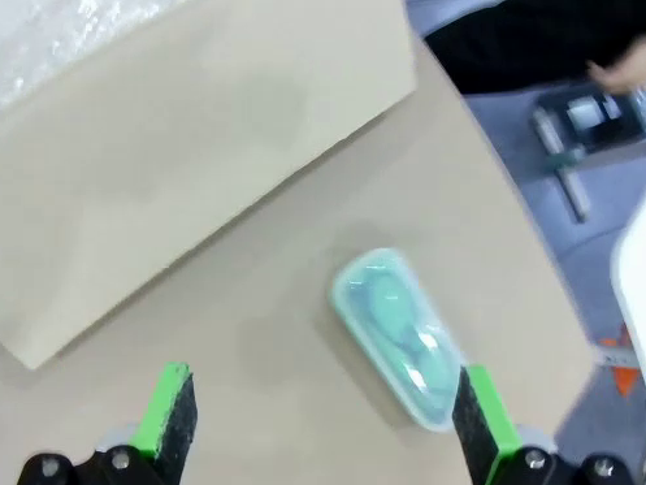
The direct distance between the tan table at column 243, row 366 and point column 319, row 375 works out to six centimetres.
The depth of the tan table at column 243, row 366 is thirty-two centimetres.
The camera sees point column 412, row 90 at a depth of thirty-nine centimetres.
